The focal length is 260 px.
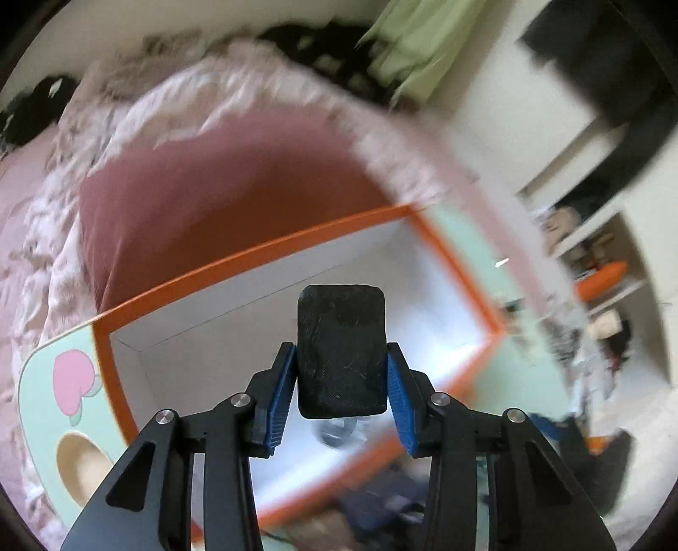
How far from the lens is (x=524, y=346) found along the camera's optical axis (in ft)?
0.821

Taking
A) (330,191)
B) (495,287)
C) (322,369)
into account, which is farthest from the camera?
(495,287)

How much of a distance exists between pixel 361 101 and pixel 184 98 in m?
0.721

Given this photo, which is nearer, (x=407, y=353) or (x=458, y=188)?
(x=407, y=353)

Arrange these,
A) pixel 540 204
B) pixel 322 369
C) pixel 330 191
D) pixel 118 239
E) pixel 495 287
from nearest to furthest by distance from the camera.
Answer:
1. pixel 322 369
2. pixel 118 239
3. pixel 330 191
4. pixel 495 287
5. pixel 540 204

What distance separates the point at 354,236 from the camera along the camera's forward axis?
0.188 meters

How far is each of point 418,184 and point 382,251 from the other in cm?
42.7

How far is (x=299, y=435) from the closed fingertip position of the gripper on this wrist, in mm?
73

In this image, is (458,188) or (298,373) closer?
(298,373)

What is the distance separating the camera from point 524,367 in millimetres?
235

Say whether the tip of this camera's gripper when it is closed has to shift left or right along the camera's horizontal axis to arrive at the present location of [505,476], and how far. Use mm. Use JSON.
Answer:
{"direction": "right", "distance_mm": 46}

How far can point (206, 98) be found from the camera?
311mm

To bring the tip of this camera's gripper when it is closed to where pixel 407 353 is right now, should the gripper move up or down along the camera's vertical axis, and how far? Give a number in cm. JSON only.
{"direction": "down", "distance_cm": 2.2}

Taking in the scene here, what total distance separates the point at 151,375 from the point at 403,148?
69.2cm

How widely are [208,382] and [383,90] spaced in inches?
42.64

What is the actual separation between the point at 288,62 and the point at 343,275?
0.796 m

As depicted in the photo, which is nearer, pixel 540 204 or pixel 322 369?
pixel 322 369

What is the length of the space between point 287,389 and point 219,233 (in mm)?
132

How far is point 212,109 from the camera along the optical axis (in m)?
0.320

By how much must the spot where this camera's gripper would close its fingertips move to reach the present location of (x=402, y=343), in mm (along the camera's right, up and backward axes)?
(53, -14, -73)

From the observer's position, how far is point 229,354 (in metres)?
0.162

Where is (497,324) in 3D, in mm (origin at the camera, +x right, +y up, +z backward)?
(117, -29, -164)

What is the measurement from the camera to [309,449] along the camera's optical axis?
148 mm

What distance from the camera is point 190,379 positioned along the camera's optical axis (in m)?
0.146

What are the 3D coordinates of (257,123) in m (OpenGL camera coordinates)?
(-0.080, 0.160, -0.216)

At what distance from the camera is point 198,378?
0.148 meters

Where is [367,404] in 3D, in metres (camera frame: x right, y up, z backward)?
(0.012, -0.049, -0.098)
